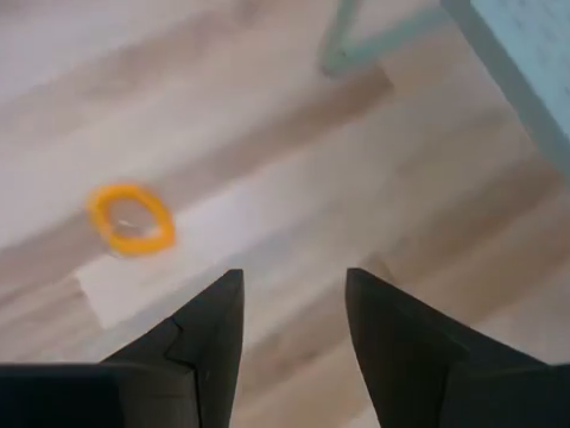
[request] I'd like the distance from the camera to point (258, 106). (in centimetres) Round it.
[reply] about 28 cm
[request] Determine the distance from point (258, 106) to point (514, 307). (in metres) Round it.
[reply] about 0.24 m
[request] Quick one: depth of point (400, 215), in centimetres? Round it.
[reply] about 29 cm
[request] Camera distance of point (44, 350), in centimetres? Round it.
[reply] about 23 cm
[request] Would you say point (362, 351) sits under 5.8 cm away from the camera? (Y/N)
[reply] N
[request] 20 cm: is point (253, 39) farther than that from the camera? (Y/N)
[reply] Y
